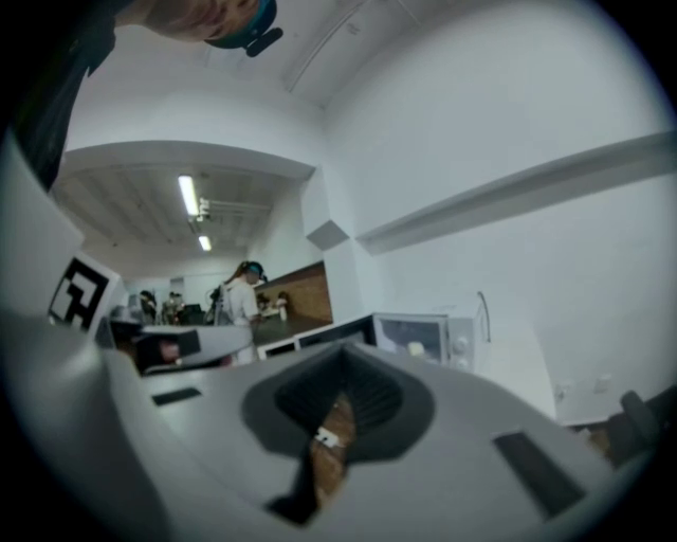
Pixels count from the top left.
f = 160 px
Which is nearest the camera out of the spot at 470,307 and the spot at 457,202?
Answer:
the spot at 470,307
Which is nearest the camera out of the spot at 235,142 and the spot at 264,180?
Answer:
the spot at 235,142
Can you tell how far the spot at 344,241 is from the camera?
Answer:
121.7 cm
